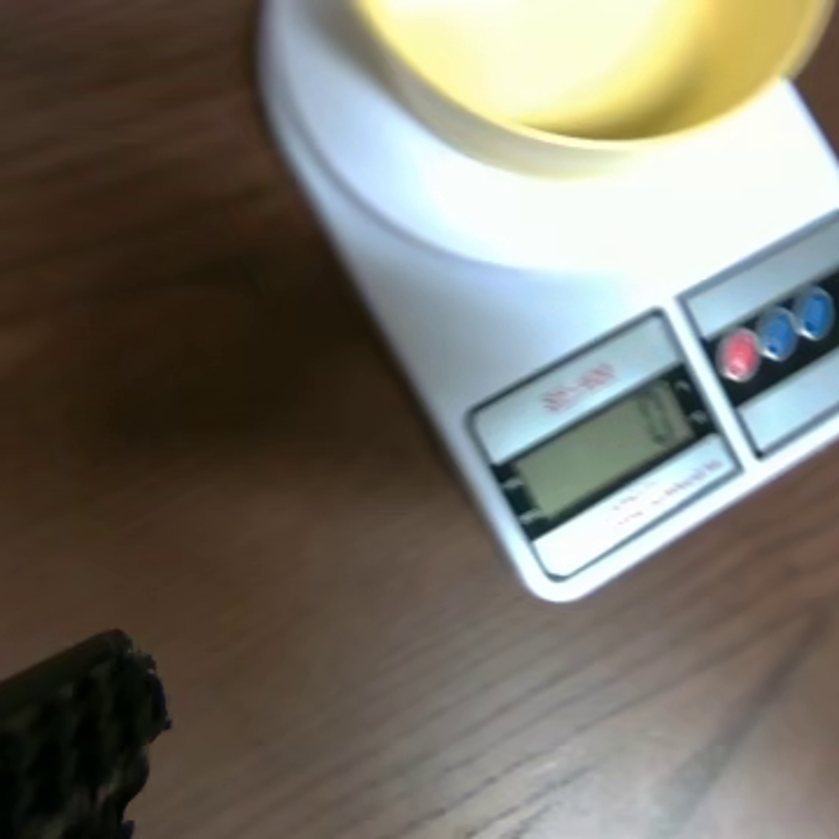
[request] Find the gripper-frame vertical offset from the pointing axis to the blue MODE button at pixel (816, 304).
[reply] up 1 mm
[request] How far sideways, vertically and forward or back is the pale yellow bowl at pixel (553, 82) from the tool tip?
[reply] right 8 mm, up 64 mm, forward 157 mm
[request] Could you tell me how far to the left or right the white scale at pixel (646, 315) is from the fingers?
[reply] right 36 mm
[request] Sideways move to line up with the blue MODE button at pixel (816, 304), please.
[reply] right 91 mm
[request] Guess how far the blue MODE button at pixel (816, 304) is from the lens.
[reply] 235 mm
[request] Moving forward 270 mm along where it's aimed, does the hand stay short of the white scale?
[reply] no
